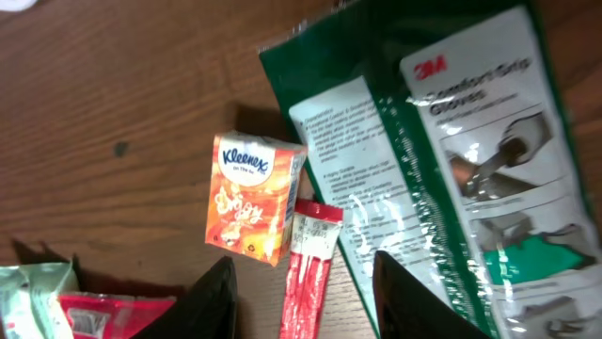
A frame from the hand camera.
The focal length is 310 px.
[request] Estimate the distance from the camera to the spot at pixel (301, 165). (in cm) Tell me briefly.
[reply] Maybe 18.4 cm.
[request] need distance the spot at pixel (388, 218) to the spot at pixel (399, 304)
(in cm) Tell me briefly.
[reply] Around 11.0 cm.
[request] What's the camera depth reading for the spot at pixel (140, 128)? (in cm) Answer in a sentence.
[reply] Its depth is about 22.8 cm.
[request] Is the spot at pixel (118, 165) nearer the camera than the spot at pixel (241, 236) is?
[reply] no
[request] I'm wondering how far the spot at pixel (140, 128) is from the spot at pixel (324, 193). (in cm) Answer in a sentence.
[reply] I get 14.7 cm.
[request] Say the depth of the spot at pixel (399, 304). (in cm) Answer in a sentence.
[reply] It's 7.1 cm away.
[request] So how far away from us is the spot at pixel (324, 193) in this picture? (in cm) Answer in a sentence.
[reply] It's 19.0 cm away.
